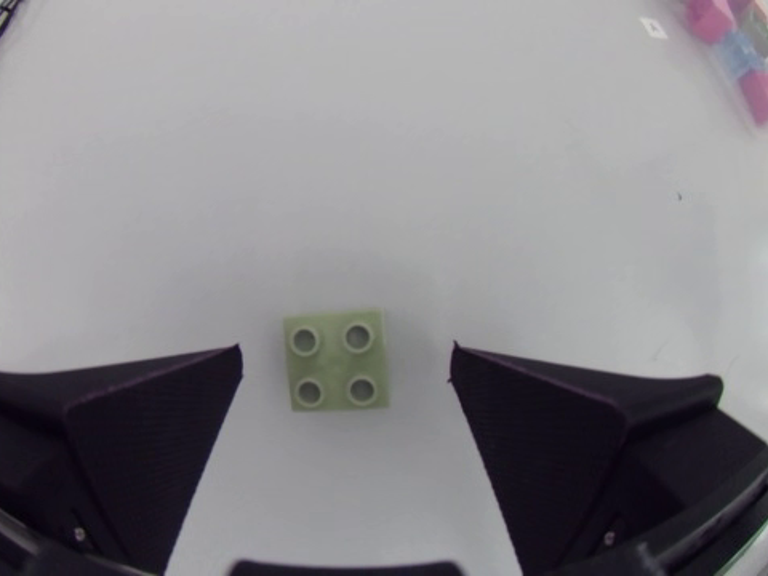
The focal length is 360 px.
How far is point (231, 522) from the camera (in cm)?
12.4
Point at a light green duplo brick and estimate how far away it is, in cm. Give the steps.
Location: (336, 365)
Edge pixels: (286, 365), (384, 358)
Apparent size = sqrt((384 - 286)^2 + (365 - 358)^2) = 98 px
True size ≈ 2.9 cm
Depth = focal length * true size / apparent size = 360 * 2.9 / 98 = 10.7 cm
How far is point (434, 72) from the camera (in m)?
0.132
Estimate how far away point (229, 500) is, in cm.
12.6
